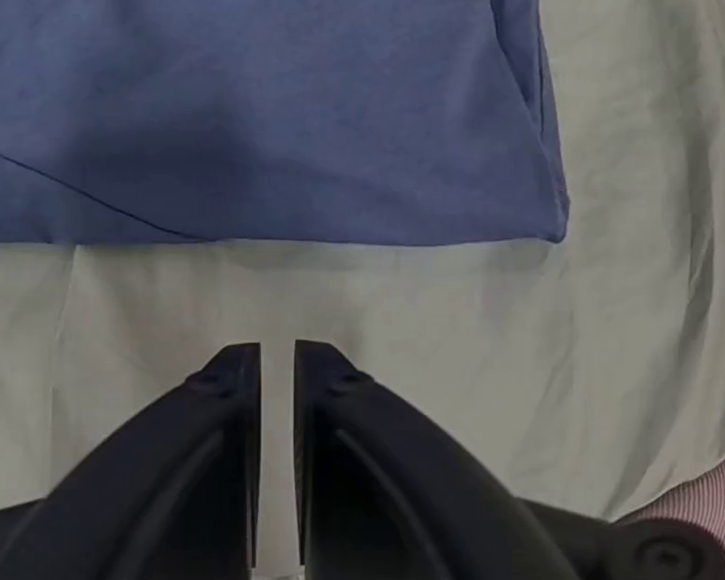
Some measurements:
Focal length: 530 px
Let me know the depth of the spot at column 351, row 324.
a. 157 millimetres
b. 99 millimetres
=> a
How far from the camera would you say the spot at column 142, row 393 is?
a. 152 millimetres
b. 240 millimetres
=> a
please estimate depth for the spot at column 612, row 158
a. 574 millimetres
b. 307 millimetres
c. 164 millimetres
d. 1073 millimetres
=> c
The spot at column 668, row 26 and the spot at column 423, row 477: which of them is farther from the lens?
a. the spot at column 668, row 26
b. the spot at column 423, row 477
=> a
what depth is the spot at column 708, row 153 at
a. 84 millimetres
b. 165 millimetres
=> b
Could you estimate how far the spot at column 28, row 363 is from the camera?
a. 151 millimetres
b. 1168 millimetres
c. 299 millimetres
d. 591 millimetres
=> a
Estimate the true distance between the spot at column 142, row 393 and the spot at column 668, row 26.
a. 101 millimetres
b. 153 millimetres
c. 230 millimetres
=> c
